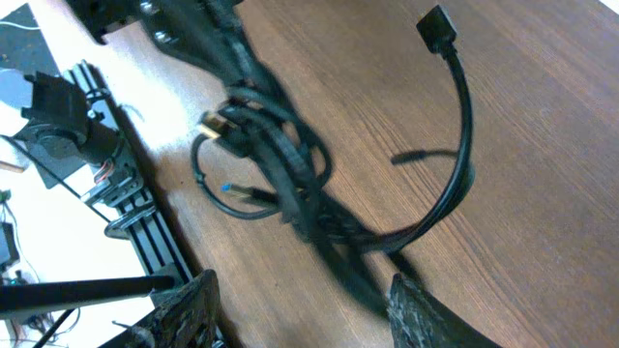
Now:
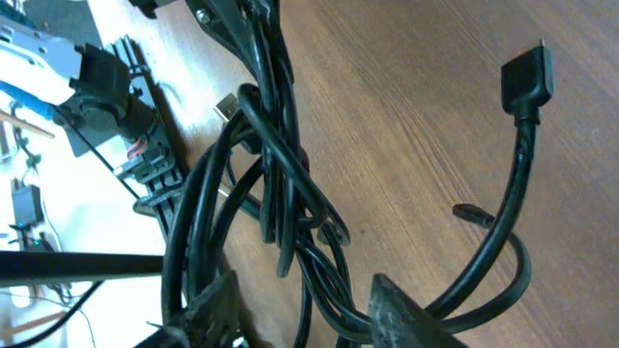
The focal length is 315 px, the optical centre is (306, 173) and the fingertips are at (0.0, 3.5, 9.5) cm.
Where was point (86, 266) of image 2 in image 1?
[60, 294]
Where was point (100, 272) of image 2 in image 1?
[73, 299]
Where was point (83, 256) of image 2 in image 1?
[57, 285]
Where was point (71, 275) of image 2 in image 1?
[45, 306]
